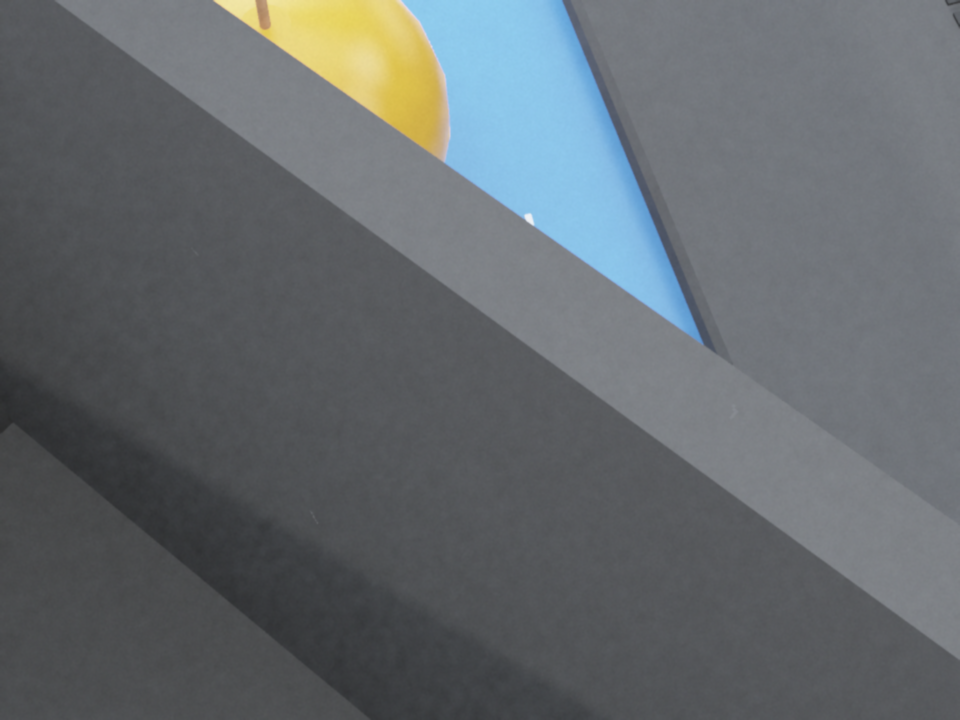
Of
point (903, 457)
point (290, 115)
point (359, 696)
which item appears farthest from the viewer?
point (903, 457)

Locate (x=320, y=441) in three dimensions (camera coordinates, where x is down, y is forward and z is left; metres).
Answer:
(0.012, 0.295, 0.024)

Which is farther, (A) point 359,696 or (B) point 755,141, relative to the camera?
(B) point 755,141

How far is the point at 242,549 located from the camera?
0.39 metres

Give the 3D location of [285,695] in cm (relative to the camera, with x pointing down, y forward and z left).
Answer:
(7.2, 42.2, 4.2)

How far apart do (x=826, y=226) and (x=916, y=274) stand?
24 millimetres

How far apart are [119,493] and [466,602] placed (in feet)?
0.48

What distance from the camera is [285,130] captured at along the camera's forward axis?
228 mm

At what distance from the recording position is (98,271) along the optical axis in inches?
12.24

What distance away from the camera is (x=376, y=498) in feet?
0.97

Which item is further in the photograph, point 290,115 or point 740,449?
point 290,115

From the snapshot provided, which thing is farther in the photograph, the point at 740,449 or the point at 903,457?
the point at 903,457

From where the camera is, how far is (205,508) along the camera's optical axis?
381 mm

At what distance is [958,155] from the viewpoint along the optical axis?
0.47 m

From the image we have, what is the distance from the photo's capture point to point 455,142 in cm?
49.1

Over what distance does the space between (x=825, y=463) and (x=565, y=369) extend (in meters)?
0.03

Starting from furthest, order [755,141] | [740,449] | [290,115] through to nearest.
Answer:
[755,141] → [290,115] → [740,449]

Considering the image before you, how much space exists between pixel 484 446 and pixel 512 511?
0.01 meters

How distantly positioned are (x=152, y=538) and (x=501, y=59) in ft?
0.51

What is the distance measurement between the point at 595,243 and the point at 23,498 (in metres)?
0.15

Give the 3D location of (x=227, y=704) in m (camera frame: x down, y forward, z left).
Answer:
(0.074, 0.421, 0.054)

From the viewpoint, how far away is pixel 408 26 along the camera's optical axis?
1.432 ft

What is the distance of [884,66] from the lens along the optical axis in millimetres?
486
